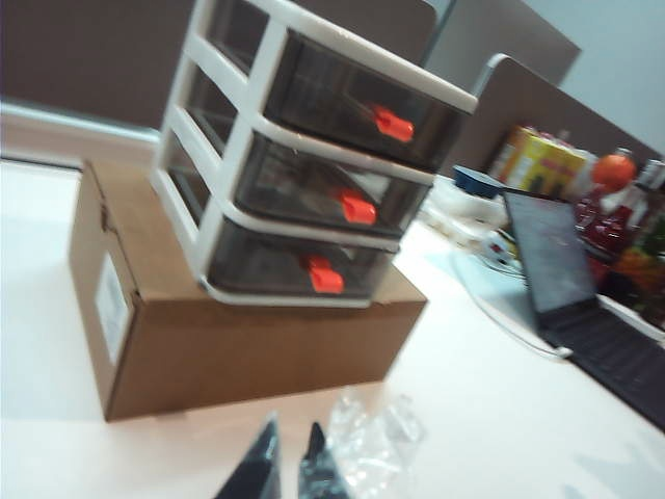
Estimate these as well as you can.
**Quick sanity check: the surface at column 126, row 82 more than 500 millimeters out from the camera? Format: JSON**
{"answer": true}

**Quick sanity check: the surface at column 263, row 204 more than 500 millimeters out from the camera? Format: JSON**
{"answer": false}

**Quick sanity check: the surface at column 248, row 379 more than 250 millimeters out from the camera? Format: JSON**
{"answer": true}

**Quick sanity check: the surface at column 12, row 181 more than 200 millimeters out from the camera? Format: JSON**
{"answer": true}

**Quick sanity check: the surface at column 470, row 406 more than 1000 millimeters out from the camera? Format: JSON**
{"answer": false}

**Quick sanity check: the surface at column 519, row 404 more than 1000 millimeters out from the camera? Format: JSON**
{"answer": false}

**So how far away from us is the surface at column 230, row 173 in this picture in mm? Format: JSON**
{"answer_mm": 259}

